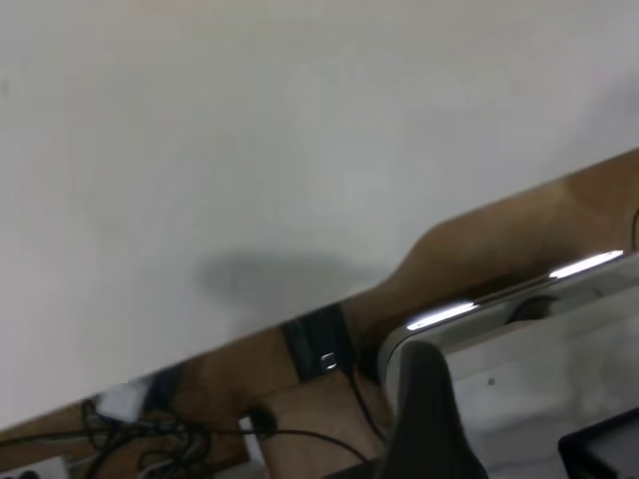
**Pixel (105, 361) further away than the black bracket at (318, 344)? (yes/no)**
No.

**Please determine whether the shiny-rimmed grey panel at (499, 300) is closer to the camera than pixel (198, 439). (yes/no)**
Yes.

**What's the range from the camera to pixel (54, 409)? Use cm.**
40.7 cm.

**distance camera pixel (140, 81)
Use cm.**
39.9 cm.

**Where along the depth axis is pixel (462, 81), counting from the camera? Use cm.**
41.4 cm.

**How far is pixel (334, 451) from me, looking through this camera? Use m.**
1.453 m.

